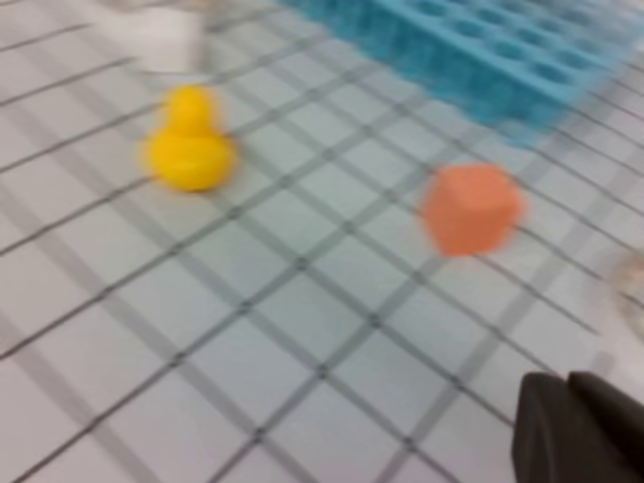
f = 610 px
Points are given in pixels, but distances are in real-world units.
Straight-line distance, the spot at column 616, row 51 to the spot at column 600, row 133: 2.3 in.
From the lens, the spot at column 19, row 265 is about 10.8 in away.
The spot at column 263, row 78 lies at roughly 16.6 in from the camera.
